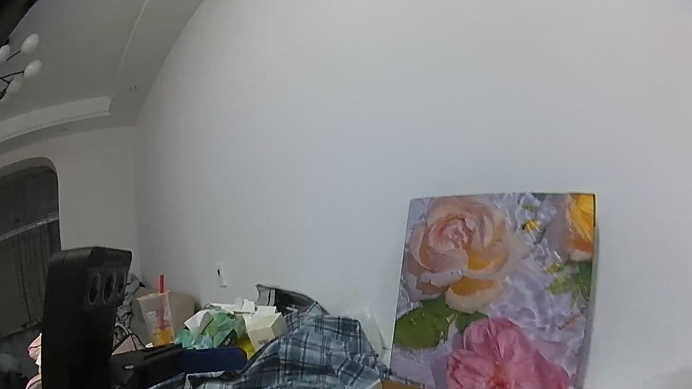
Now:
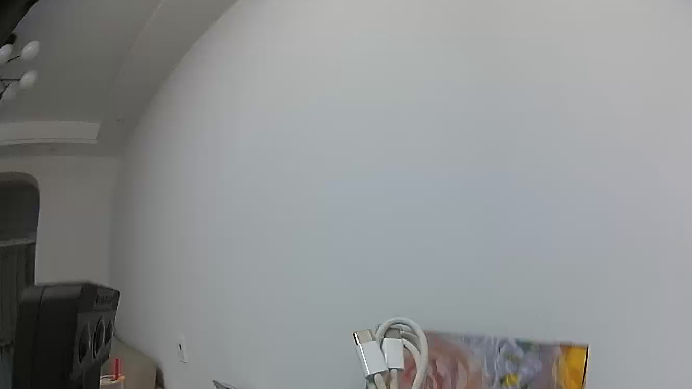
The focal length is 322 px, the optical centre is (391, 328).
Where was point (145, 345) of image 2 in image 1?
[181, 283]
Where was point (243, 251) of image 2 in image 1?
[279, 164]
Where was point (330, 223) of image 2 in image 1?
[360, 124]
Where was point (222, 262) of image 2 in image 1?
[258, 179]
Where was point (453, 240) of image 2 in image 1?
[471, 122]
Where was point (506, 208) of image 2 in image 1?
[513, 93]
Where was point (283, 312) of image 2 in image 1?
[321, 208]
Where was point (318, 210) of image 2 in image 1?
[348, 115]
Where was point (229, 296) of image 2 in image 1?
[267, 208]
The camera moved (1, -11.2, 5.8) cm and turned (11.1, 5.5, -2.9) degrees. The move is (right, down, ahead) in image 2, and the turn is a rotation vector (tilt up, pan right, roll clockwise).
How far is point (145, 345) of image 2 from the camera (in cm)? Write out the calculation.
In image 1: (181, 283)
Lens distortion: too large to triangulate
Depth ≈ 121.0 cm
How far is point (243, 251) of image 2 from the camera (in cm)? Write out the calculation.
In image 1: (279, 164)
Lens distortion: too large to triangulate
Depth ≈ 68.3 cm
